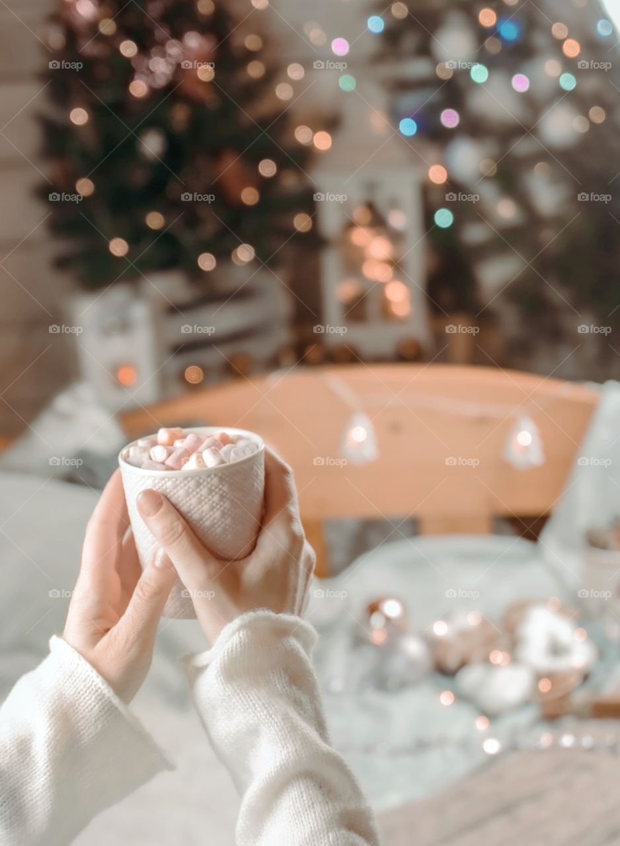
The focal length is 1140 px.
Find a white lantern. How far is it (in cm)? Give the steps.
Pixel: (371, 236)
Edge pixels: (363, 89), (379, 358)
Apparent size = sqrt((379 - 363)^2 + (358 - 89)^2) = 269 px
True size ≈ 48.0 cm
Distance = focal length * true size / apparent size = 1140 * 48.0 / 269 = 203.4 cm
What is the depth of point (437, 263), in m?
2.06
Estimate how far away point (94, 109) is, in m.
1.92
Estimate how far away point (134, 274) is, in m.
1.99
